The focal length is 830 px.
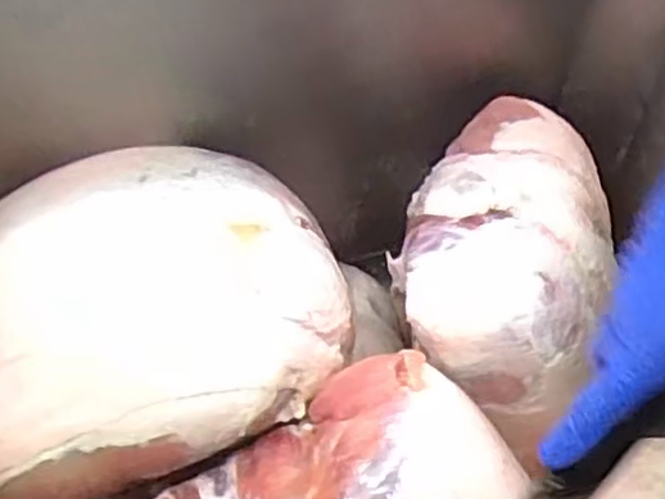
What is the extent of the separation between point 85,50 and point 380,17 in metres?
0.225

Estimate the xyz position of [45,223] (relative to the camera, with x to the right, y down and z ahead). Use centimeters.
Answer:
(-19.5, -1.7, 57.8)

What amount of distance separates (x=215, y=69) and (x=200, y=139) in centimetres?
7.1

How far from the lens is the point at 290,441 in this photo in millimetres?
528

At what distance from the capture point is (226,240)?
56.0 centimetres

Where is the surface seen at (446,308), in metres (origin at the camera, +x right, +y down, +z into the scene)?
(0.081, 0.042, 0.589)

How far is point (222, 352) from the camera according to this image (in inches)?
19.91

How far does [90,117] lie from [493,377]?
367mm

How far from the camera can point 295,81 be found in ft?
2.295

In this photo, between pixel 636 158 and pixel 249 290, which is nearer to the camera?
pixel 249 290

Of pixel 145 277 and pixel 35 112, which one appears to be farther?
pixel 35 112

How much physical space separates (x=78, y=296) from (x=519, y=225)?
31.9 cm

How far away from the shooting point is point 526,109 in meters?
0.715

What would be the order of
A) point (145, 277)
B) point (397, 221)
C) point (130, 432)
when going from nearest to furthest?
point (130, 432), point (145, 277), point (397, 221)

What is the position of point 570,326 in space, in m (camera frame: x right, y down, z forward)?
(0.177, 0.057, 0.613)

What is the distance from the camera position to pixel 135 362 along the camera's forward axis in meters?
0.504

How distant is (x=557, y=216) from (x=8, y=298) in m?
0.401

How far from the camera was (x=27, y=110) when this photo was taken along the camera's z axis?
2.074 ft

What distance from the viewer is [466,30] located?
27.60 inches

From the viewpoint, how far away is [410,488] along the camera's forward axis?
471 millimetres

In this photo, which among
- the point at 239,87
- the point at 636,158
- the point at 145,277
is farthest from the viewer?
the point at 636,158

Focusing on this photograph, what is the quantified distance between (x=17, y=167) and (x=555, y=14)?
45.7 centimetres
